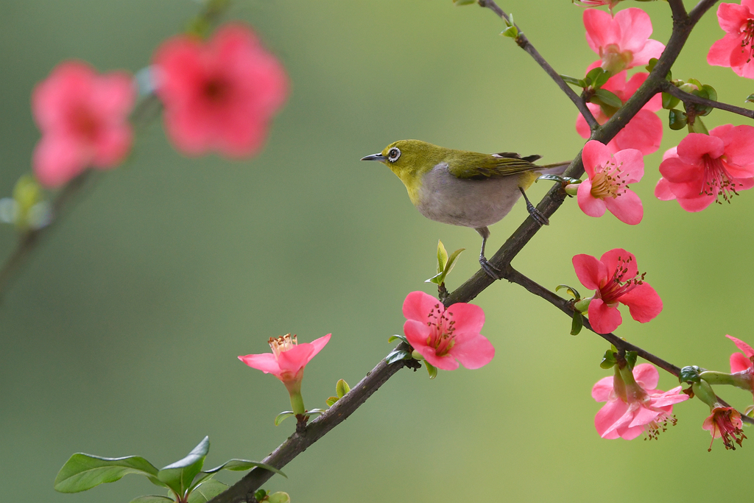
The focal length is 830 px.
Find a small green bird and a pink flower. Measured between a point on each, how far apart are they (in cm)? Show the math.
Small green bird: at (464, 185), depth ≈ 37.8 cm
Pink flower: at (219, 90), depth ≈ 26.0 cm
Offset in the image plane ≈ 9.1 cm
Depth offset = 37.8 − 26.0 = 11.8 cm
Straight-line distance = √(offset in the image plane² + depth offset²) = √(9.1² + 11.8²) = 14.9 cm
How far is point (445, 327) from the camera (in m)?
0.283
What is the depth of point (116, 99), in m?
0.244
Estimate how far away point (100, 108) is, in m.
0.246
